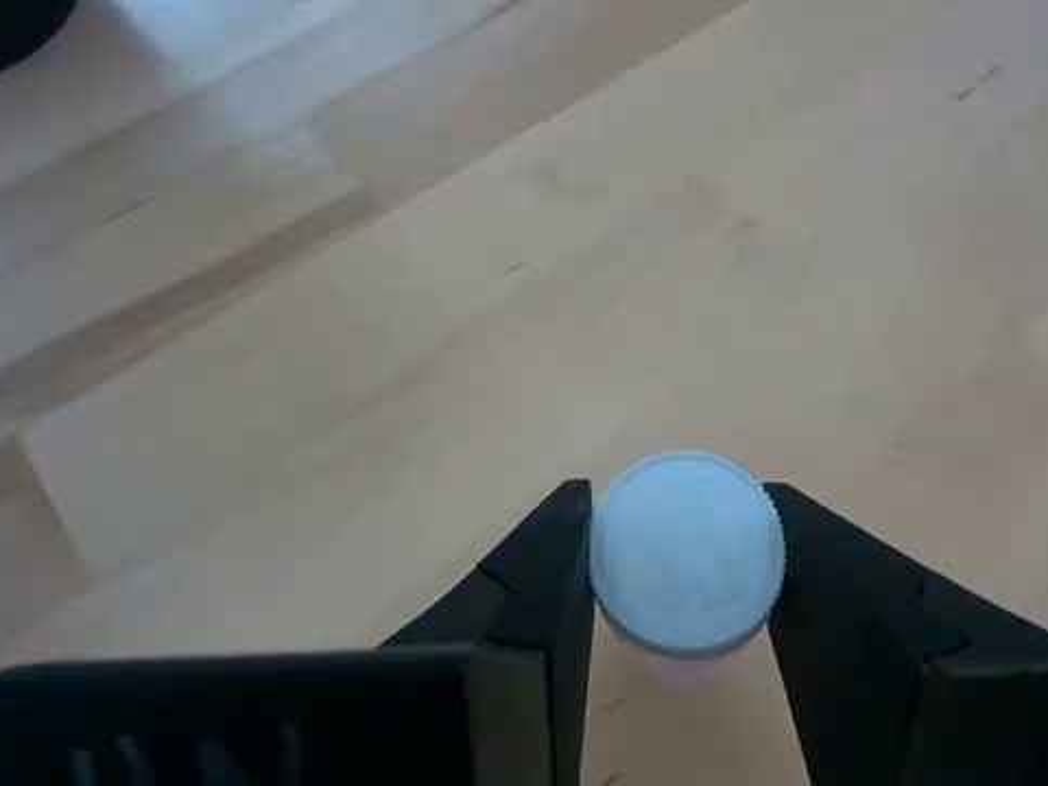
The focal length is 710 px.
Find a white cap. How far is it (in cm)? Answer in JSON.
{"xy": [684, 553], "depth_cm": 9.3}
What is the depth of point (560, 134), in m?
0.218
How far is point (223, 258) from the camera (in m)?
0.198
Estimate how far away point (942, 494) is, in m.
0.172
